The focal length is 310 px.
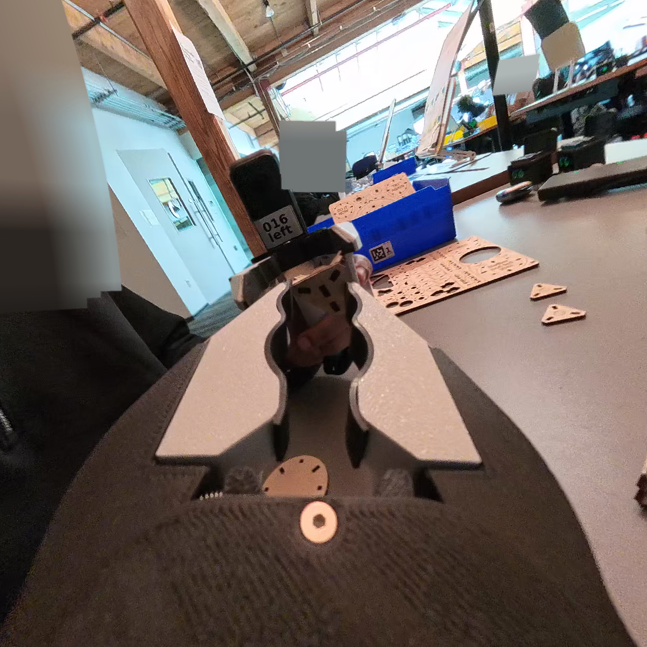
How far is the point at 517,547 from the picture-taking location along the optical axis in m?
0.053

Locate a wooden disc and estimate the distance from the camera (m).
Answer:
(297,477), 0.223 m

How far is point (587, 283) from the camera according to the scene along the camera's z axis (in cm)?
28.2

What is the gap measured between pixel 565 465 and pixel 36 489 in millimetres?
313

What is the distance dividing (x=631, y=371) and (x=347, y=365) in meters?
0.202

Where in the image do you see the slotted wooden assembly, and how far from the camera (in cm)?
(320, 296), 15.1 cm

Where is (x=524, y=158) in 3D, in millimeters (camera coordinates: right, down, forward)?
(430, -354, 642)

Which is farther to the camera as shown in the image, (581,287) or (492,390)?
(581,287)

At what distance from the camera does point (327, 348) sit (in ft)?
0.874

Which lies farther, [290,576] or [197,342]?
[197,342]

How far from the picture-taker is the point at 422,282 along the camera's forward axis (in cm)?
42.3

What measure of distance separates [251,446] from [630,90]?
9.182 ft

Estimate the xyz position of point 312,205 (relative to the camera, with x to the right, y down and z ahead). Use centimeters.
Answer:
(-6.9, -82.0, 207.5)

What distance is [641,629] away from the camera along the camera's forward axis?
10.9cm

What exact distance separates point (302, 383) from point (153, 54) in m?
2.145

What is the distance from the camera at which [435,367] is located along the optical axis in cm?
8.7

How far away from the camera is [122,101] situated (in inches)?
151.08

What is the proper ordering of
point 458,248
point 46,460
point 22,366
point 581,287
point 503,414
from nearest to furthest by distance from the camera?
1. point 503,414
2. point 46,460
3. point 22,366
4. point 581,287
5. point 458,248

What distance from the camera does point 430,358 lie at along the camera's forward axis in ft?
0.295

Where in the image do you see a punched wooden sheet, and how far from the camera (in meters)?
(457, 274), 0.404 meters
